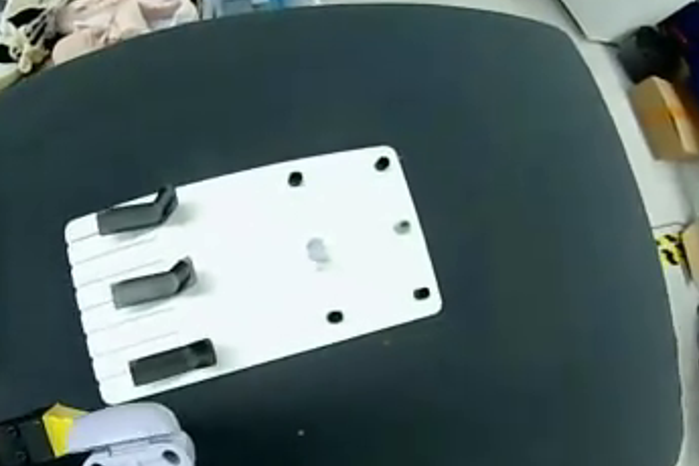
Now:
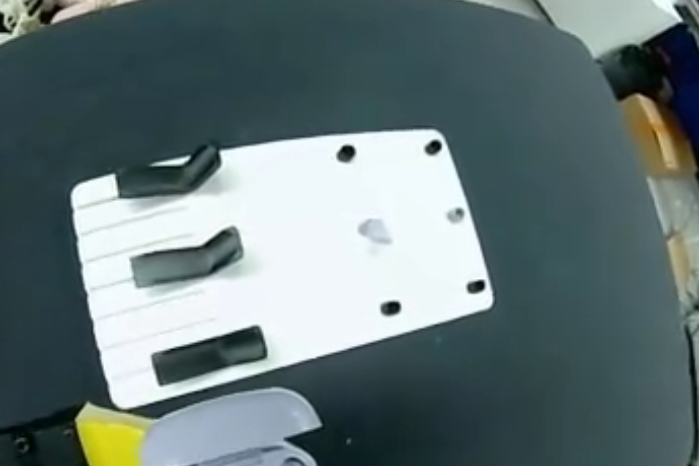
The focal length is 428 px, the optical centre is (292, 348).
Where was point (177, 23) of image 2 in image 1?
[152, 65]
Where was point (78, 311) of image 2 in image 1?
[74, 326]
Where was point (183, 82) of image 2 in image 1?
[155, 123]
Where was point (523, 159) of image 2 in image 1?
[483, 167]
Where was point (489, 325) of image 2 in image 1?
[437, 329]
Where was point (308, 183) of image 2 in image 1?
[260, 209]
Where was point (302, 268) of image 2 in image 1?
[254, 285]
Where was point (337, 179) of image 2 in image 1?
[286, 203]
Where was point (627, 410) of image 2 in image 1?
[597, 410]
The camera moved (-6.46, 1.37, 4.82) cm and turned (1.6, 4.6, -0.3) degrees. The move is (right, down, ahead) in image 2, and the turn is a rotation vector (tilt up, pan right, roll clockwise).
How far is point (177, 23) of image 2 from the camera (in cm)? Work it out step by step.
Same point in image 1: (152, 65)
Lens distortion: too large to triangulate
Depth by eye ≈ 27.9 cm
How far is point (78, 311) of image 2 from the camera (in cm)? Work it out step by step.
Same point in image 1: (74, 326)
Lens distortion: too large to triangulate
Depth by eye ≈ 26.5 cm
